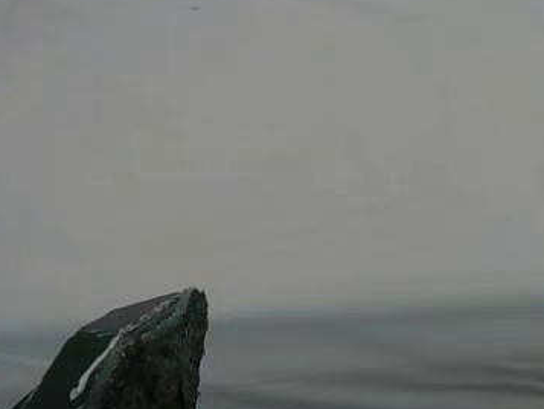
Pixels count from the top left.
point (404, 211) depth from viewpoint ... 27.8 cm
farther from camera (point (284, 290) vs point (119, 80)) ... point (119, 80)
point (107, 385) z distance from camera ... 7.0 cm
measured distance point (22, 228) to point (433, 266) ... 18.9 cm
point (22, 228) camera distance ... 29.7 cm
